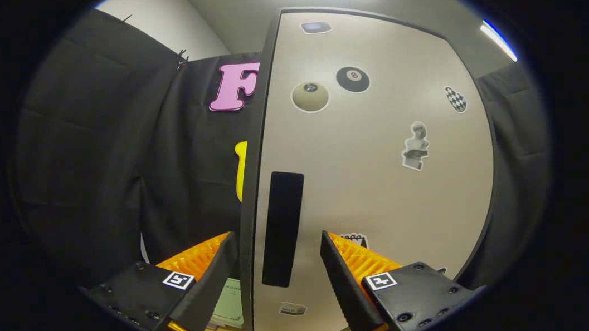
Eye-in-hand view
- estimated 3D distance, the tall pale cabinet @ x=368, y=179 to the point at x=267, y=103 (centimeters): 14.0
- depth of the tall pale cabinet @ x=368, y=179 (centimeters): 16.5
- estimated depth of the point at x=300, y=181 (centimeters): 17.0
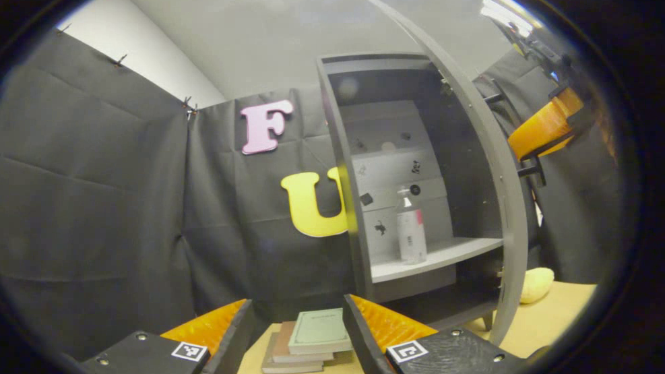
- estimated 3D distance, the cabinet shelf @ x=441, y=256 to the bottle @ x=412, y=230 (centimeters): 12.3
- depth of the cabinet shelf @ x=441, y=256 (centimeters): 47.4
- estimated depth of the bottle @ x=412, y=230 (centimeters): 47.9
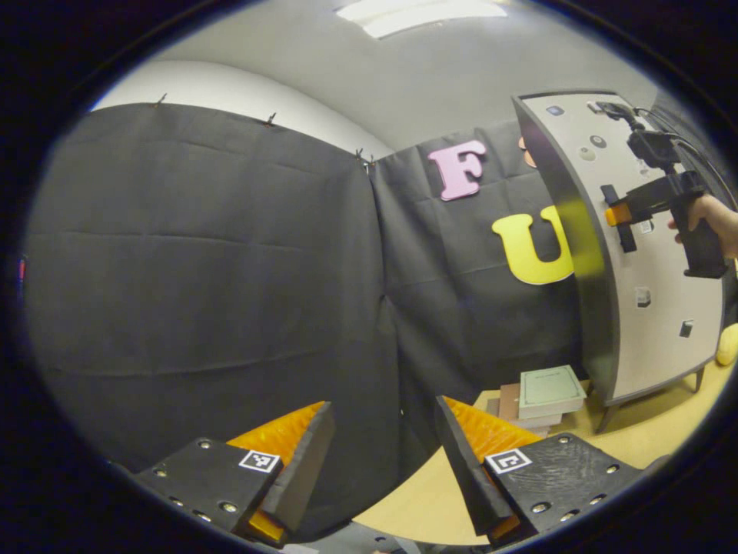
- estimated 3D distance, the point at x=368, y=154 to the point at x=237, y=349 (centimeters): 139.9
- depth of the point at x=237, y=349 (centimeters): 56.6
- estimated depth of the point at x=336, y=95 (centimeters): 166.2
